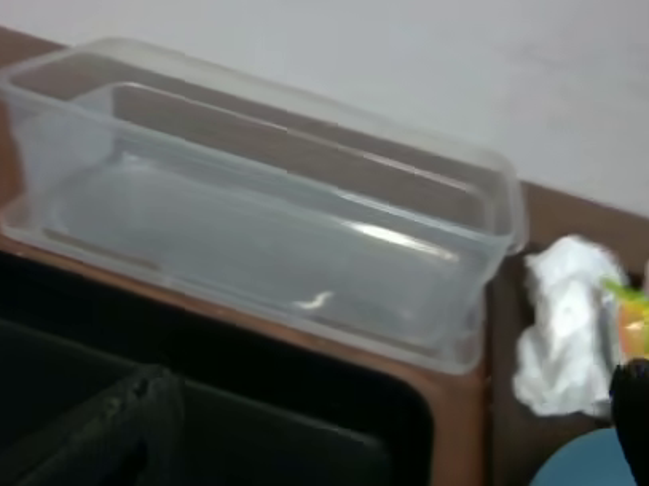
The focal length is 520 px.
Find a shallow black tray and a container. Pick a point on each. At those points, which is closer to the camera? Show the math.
Shallow black tray: at (11, 338), depth: about 27.2 cm
Container: at (241, 192), depth: about 30.0 cm
Comparison: 27.2 < 30.0
Closer to the camera: shallow black tray
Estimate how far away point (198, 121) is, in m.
0.415
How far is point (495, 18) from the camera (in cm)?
55.3
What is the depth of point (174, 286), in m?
0.332
